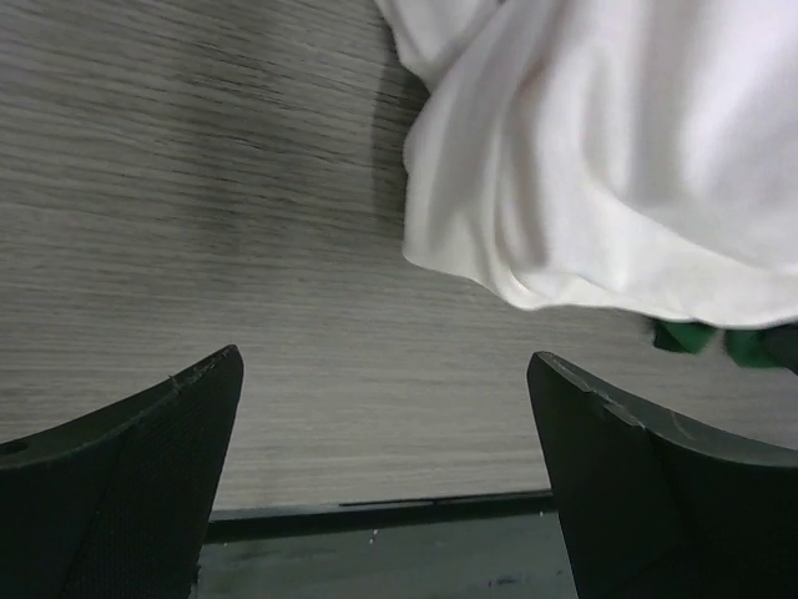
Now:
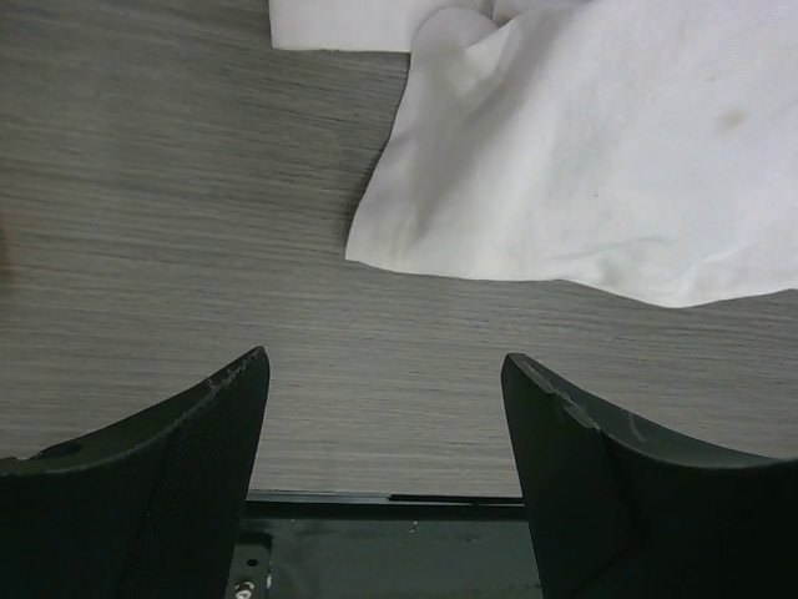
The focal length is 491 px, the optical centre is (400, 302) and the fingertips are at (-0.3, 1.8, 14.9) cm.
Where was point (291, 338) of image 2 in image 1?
[228, 318]
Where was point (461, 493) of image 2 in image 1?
[428, 494]
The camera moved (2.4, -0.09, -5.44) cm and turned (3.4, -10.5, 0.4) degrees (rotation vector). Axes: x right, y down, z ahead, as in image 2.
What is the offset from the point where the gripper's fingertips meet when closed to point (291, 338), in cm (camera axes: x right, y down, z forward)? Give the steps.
In image 1: (228, 318)
Lens distortion: small
With the camera's turn undone = (228, 318) rotated by (-3.4, 10.5, -0.4) degrees = (324, 347)
Disparity in x = 324 − 291 = 33 px
Pixels from centre = 324 − 400 = -76 px
Depth = (focal length × move right − pixels from centre × move ahead) ÷ disparity = (491 × 2.4 − (-76) × (-5.44)) ÷ 33 = (1178.4 − 413.44) ÷ 33 = 764.96 ÷ 33 = 23.2 cm
Right of the camera = (x − centre x) × depth ÷ focal length = (291 − 400) × 23.2 ÷ 491 = -5.2 cm
Down from the camera = (y − centre y) × depth ÷ focal length = (338 − 302) × 23.2 ÷ 491 = 1.7 cm
From the fingertips = (right, down, depth) − fingertips = (-5.2, 1.7, 23.2) − (-0.3, 1.8, 14.9) = (-4.9, -0.1, 8.3) cm
Would closing now pinch that exact spot? no
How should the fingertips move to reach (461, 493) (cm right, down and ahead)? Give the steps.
In image 1: (428, 494)
Lens distortion: small
With the camera's turn undone = (428, 494) rotated by (-3.4, 10.5, -0.4) degrees = (524, 534)
Disparity in x = 524 − 461 = 63 px
Pixels from centre = 524 − 400 = 124 px
Depth = (focal length × move right − pixels from centre × move ahead) ÷ disparity = (491 × 2.4 − 124 × (-5.44)) ÷ 63 = (1178.4 − (-674.56)) ÷ 63 = 1852.96 ÷ 63 = 29.4 cm
Right of the camera = (x − centre x) × depth ÷ focal length = (461 − 400) × 29.4 ÷ 491 = 3.7 cm
Down from the camera = (y − centre y) × depth ÷ focal length = (493 − 302) × 29.4 ÷ 491 = 11.4 cm
From the fingertips = (right, down, depth) − fingertips = (3.7, 11.4, 29.4) − (-0.3, 1.8, 14.9) = (4.0, 9.6, 14.5) cm
Would closing now pinch that exact spot? no
